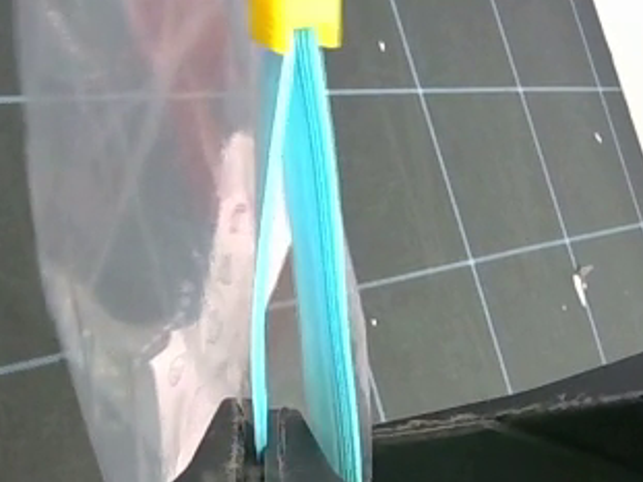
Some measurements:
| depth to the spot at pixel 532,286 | 52.0 centimeters. |
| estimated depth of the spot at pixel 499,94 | 55.8 centimeters. |
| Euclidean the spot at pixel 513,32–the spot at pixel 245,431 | 51.9 centimeters. |
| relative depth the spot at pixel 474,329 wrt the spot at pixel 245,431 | 35.1 centimeters. |
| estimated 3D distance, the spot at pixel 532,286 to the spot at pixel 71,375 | 31.1 centimeters. |
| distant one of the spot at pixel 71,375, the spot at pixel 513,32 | The spot at pixel 513,32. |
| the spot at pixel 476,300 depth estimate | 48.3 centimeters. |
